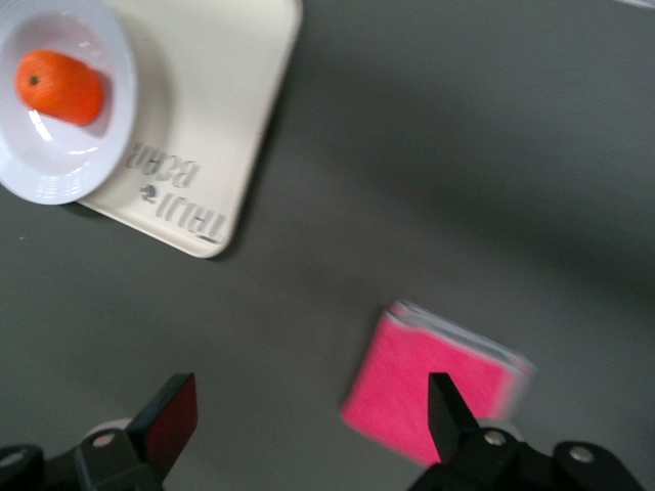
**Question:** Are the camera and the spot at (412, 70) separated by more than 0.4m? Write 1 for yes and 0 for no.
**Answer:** 0

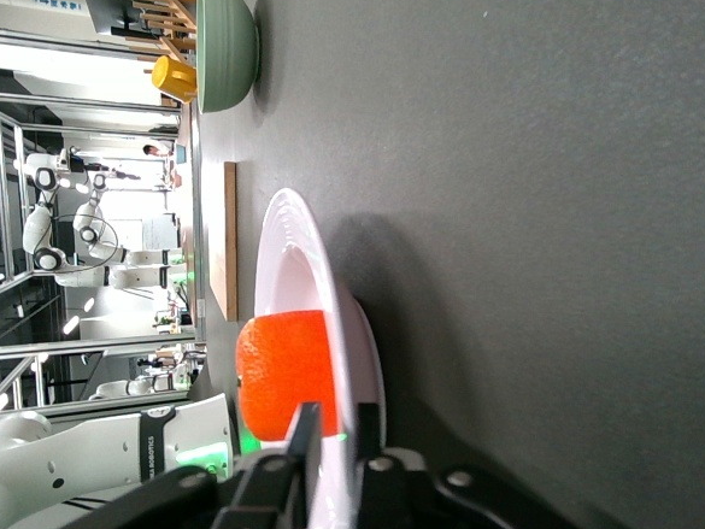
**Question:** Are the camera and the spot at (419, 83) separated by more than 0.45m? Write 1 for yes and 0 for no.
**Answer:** 0

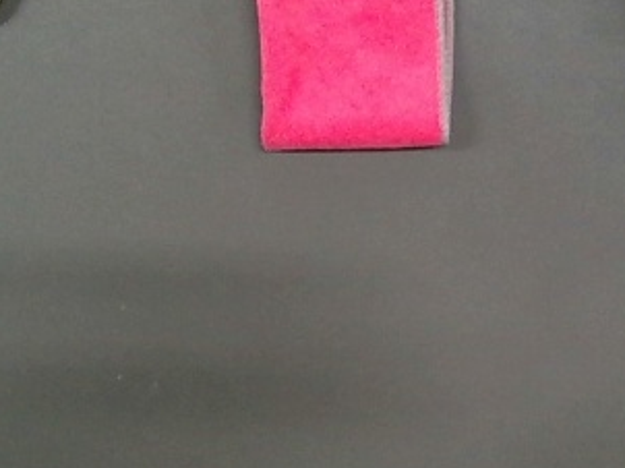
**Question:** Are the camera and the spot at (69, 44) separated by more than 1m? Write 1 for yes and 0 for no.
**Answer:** 0

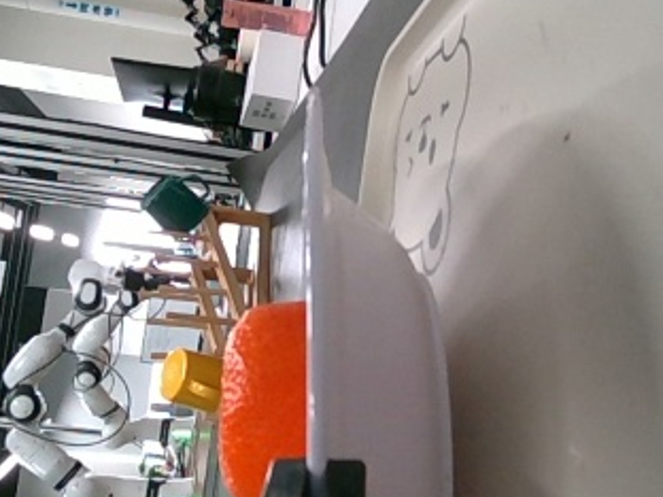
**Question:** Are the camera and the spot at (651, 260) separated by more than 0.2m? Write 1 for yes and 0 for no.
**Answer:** 0

